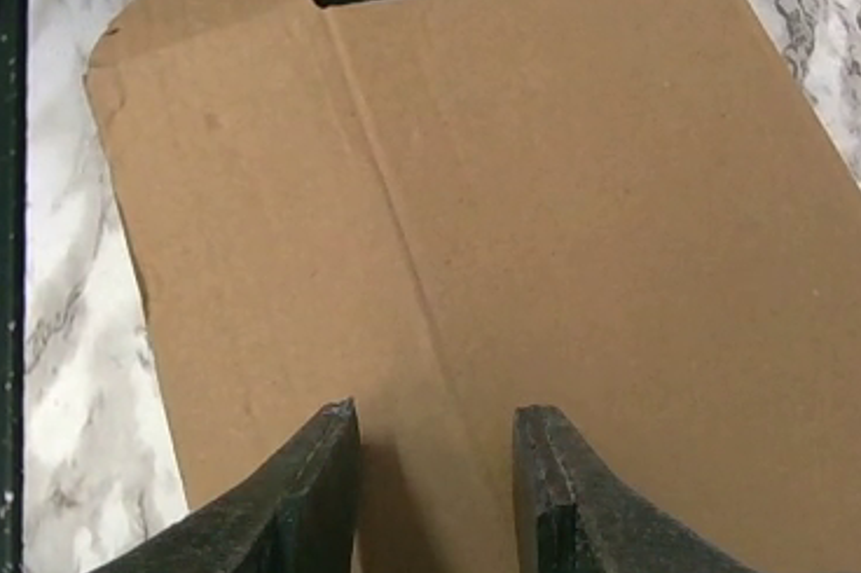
### State the lateral offset of the box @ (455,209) with respect to the gripper tips. Use a full sentence.
Relative to the jaws, the side-to-side position of the box is 0.3 cm to the right.

### Along the approach direction, how far must the gripper still advance to reach the box? Use a full sentence.
The approach depth from the fingertips to the box is about 4.4 cm.

